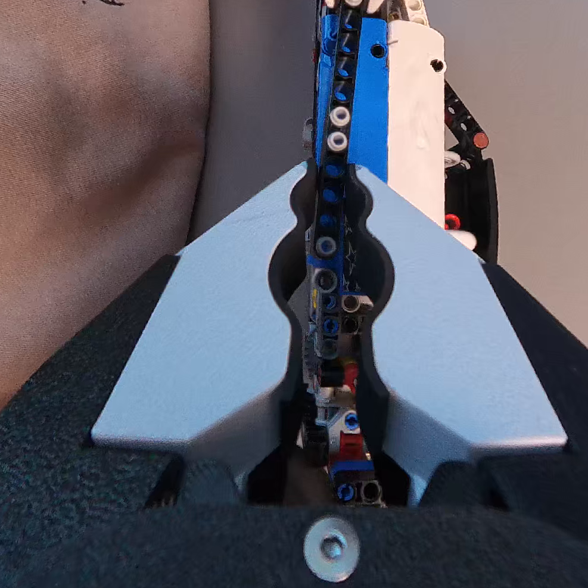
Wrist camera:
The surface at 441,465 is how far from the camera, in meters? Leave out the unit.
0.064
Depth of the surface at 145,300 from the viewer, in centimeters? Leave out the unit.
9.0
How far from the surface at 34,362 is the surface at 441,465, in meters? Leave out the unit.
0.244
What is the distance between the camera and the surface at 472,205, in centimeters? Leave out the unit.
18.0
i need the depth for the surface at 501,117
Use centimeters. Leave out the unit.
21.7
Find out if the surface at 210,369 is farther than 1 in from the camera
yep
